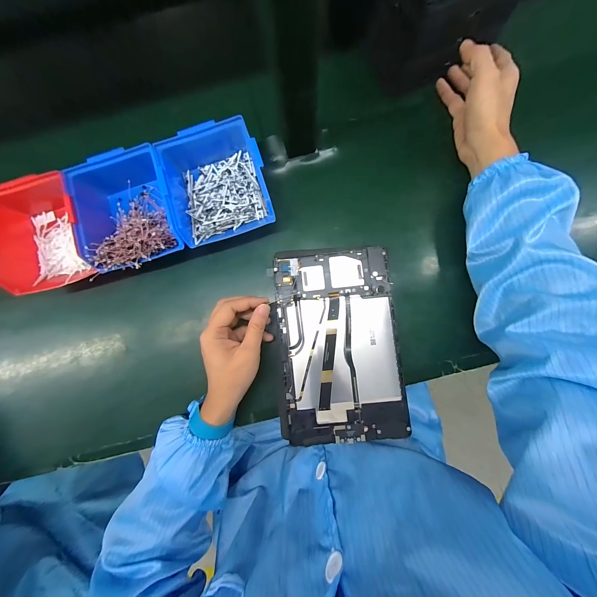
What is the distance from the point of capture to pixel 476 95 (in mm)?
297

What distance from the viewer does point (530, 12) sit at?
610mm

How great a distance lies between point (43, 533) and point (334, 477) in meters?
0.57

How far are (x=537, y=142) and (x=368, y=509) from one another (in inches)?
25.49

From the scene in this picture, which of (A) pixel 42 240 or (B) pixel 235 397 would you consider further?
(A) pixel 42 240

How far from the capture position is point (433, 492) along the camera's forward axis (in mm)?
241

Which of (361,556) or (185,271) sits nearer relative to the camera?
(361,556)

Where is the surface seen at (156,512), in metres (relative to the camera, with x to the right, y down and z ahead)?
(-0.160, 0.241, 0.289)

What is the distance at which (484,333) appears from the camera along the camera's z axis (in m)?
0.32

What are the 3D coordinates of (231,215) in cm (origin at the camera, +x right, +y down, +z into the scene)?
(-9.5, -11.7, 36.2)

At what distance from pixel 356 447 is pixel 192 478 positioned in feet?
0.64

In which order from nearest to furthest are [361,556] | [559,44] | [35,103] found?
[361,556]
[559,44]
[35,103]

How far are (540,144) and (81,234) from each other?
74.9cm

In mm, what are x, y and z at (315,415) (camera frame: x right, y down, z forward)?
(22, 148, 323)

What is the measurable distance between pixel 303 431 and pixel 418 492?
0.437ft

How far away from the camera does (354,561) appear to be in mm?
212

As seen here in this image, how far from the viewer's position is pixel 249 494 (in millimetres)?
371

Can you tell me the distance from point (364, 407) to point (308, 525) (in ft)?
0.44

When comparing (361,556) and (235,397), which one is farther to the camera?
(235,397)

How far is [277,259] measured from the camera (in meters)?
0.34

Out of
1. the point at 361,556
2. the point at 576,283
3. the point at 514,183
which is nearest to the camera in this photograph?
the point at 361,556

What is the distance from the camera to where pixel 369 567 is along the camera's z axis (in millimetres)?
209

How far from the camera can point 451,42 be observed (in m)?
0.34
